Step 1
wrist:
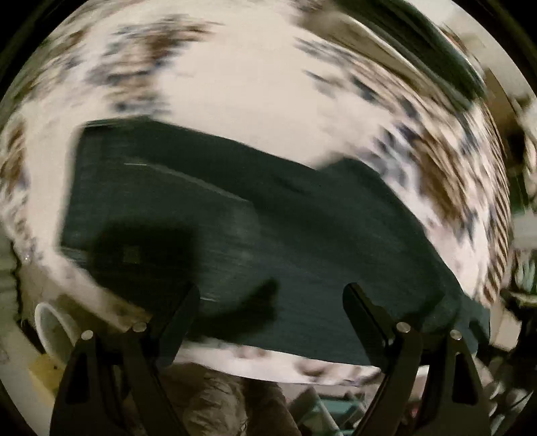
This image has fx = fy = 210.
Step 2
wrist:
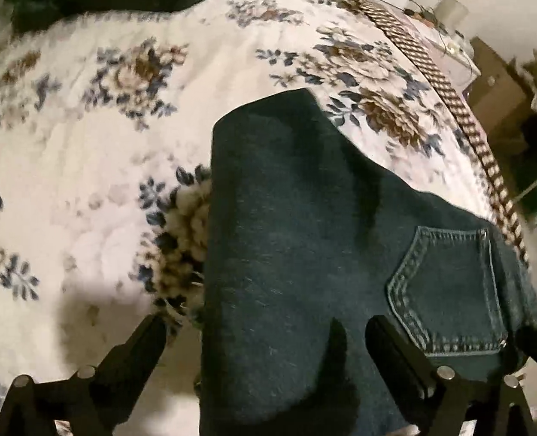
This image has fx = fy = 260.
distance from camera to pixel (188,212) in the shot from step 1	6.3 in
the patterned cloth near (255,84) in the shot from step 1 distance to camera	6.9 in
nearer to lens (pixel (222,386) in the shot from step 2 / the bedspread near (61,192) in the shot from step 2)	Pixel (222,386) in the shot from step 2
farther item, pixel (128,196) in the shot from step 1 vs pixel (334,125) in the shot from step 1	Pixel (334,125) in the shot from step 1
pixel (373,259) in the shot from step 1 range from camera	7.2 in
